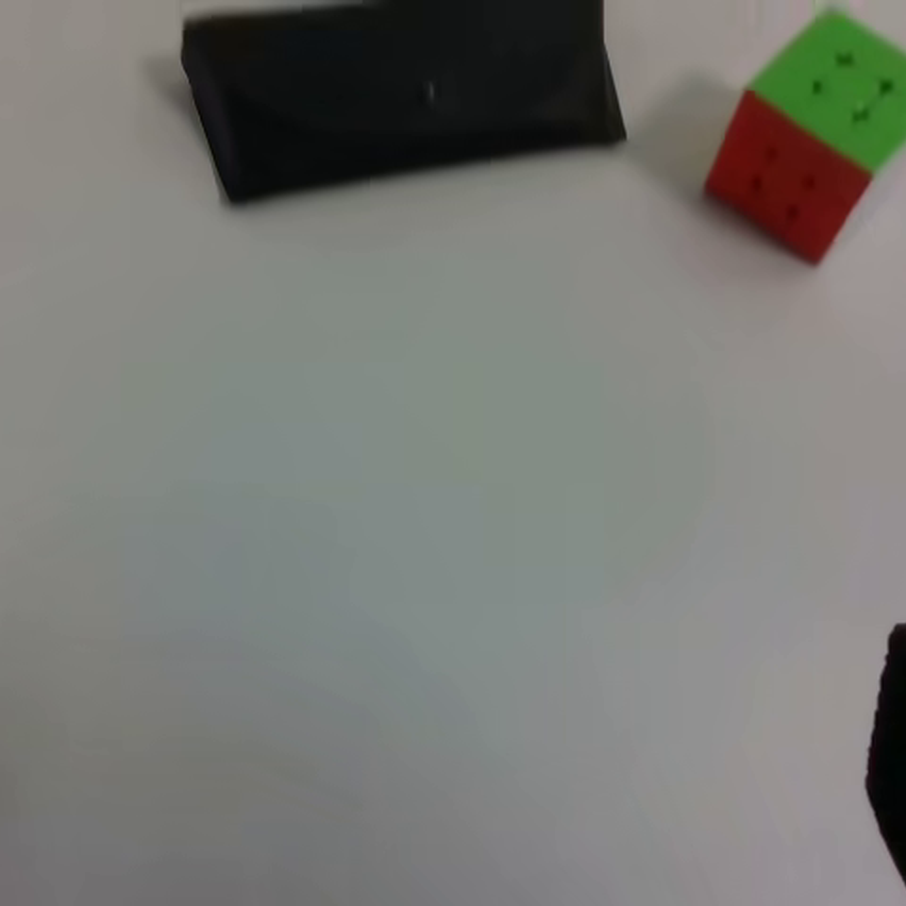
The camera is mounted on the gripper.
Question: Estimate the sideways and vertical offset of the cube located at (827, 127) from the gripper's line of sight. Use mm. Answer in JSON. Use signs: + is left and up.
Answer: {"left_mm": -143, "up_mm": 22}

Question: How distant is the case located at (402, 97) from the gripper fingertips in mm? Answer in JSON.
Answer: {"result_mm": 325}

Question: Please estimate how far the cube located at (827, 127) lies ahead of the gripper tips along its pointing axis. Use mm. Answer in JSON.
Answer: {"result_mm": 273}

